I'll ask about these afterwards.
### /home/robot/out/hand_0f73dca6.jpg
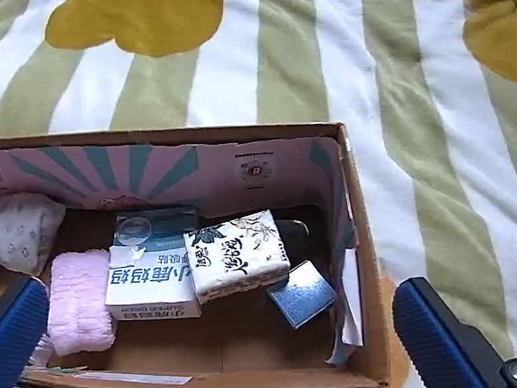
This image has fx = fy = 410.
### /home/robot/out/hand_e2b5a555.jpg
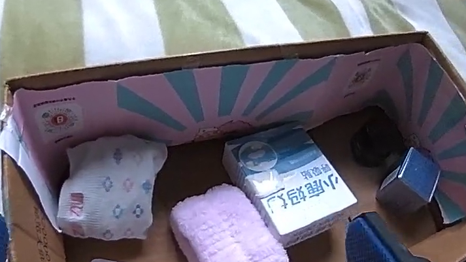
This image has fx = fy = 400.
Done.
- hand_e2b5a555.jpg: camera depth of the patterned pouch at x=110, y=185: 24.0 cm
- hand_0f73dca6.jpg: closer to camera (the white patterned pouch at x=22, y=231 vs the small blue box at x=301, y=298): the small blue box
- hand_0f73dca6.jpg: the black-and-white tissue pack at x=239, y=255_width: 6.1 cm
